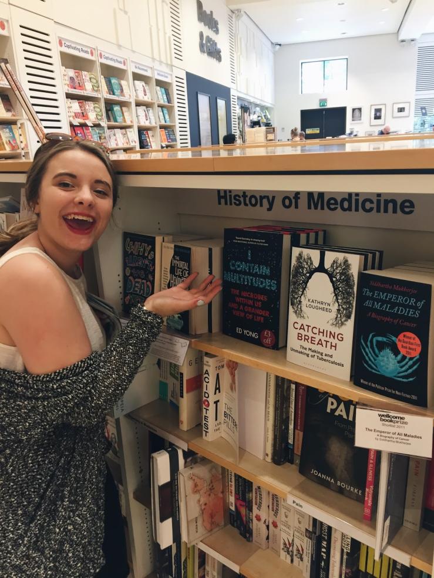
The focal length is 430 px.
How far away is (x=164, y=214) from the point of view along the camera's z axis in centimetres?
166

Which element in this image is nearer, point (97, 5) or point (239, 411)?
point (239, 411)

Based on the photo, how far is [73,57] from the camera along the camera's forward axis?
17.0 feet

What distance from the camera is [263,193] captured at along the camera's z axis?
1.41 m

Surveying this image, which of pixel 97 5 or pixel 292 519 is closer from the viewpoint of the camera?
pixel 292 519

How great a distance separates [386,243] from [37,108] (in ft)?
14.5

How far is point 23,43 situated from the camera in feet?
14.0

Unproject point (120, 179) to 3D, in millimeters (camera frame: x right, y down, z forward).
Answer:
(-270, -304, 1203)

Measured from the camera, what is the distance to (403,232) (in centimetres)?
116

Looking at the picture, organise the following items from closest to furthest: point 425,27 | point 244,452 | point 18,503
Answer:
point 18,503, point 244,452, point 425,27

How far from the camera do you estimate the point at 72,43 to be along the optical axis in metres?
4.87

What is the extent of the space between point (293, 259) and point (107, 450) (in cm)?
85

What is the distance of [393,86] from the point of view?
40.6 feet

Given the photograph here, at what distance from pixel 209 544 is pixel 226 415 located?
46 centimetres

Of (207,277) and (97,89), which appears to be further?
(97,89)

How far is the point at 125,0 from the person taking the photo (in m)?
5.72

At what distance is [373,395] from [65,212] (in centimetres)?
82

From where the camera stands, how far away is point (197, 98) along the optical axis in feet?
25.7

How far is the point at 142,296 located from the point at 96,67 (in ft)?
16.0

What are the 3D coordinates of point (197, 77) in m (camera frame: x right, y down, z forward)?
(-0.36, -3.80, 7.76)

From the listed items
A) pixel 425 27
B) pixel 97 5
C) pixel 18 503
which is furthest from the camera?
pixel 425 27

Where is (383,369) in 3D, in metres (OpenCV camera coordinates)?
(0.34, 0.17, 0.89)

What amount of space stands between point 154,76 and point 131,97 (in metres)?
0.78
